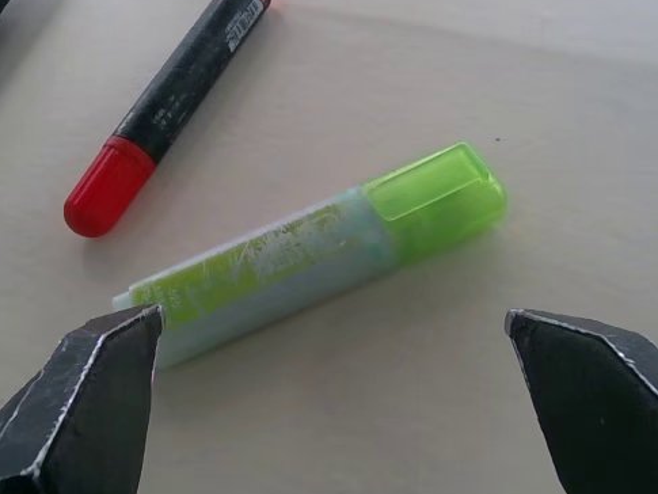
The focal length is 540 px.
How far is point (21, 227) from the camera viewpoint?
0.584 feet

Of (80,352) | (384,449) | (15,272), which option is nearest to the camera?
(80,352)

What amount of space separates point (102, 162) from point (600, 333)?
0.15 m

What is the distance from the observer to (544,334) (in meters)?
0.09

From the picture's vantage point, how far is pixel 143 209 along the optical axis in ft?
0.57

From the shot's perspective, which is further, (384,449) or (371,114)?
(371,114)

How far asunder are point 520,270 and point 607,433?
0.230 feet

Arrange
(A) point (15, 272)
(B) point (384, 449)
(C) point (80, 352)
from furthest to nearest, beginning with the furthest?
1. (A) point (15, 272)
2. (B) point (384, 449)
3. (C) point (80, 352)

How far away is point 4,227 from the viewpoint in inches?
7.07

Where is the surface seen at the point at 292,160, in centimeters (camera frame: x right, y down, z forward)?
(-1.2, -2.7, 16.9)

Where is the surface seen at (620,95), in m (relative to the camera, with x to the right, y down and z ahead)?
(0.086, -0.044, 0.163)

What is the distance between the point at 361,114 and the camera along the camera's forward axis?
175mm

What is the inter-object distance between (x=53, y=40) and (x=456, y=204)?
0.19m

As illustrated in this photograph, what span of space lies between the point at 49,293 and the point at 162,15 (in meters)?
0.13

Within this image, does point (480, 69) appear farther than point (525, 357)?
Yes

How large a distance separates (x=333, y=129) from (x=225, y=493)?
111 millimetres

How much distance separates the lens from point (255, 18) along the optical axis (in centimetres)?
20.3

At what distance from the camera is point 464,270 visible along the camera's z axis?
0.468 ft

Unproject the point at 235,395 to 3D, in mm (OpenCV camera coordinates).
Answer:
(-24, 38, 134)

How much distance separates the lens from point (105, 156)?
172mm

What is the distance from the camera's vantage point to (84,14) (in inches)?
9.26

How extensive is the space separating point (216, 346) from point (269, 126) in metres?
0.07
